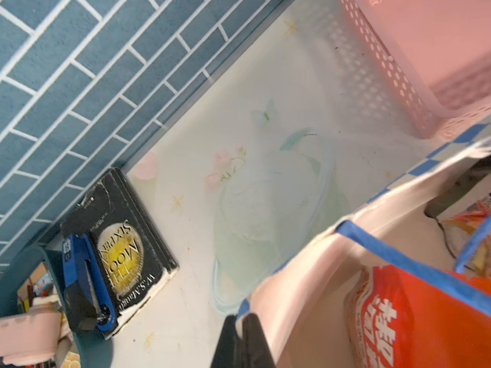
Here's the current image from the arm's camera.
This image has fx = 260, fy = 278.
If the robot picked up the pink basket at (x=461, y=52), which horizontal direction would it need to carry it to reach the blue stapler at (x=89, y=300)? left
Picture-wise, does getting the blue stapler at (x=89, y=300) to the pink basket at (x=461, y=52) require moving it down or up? up
